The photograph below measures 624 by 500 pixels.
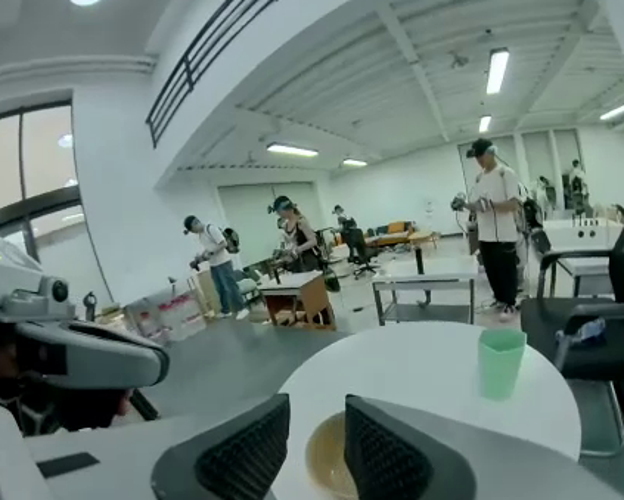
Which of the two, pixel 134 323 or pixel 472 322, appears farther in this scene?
pixel 134 323

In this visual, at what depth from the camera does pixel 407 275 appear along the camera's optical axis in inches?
55.90

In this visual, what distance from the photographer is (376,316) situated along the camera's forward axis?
8.594ft

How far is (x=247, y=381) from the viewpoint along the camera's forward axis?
149.6cm

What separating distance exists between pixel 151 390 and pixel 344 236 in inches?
145.12

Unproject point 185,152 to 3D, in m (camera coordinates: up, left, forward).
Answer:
(1.306, 1.629, 2.613)

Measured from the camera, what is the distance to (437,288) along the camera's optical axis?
1301 mm

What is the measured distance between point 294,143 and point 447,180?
4046 mm

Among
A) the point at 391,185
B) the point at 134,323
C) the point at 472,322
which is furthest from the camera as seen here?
the point at 391,185

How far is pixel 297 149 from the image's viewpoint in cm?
364.6

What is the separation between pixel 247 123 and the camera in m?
2.776

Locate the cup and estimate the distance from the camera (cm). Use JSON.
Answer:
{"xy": [500, 362], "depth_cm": 20.2}

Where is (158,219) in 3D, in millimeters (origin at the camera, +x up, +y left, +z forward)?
(584, 2544, 3312)

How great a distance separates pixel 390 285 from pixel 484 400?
51.04 inches

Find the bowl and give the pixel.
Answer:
(328, 469)

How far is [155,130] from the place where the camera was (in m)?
3.130

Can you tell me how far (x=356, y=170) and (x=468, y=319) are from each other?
557.3cm

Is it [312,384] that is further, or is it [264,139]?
[264,139]

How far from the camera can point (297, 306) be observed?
7.552ft
